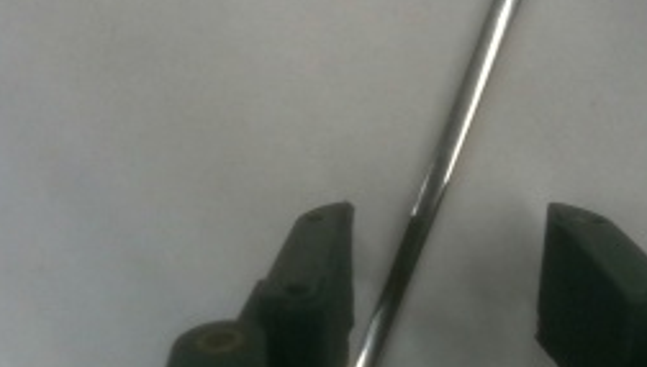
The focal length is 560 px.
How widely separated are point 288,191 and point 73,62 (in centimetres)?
5.4

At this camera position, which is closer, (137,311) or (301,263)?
(301,263)

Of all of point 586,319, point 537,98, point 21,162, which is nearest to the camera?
point 586,319

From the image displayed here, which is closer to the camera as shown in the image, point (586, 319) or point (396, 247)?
point (586, 319)

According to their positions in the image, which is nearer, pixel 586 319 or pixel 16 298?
pixel 586 319

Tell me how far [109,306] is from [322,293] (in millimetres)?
74

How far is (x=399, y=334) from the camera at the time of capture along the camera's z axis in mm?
117

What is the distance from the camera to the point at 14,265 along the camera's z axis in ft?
0.43

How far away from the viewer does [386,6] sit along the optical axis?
115mm

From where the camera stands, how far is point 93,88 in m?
0.13

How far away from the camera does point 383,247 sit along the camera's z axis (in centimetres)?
11.7

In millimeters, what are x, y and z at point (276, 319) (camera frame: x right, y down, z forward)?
(-6, 17, 71)

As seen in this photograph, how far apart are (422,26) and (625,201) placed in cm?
5.5

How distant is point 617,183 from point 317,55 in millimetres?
68

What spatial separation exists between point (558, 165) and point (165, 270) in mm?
87

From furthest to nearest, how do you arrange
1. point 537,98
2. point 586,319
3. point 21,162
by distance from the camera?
point 21,162 > point 537,98 > point 586,319

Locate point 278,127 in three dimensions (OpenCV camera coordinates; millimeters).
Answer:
(-9, -12, 120)

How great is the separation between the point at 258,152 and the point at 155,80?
0.087 ft

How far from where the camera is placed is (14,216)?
0.13m

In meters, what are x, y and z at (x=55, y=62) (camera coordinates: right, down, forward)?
(-0.056, -0.026, 0.128)

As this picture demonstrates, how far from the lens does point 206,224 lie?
0.12 metres

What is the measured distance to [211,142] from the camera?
0.12m

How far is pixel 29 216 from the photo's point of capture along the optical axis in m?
0.13
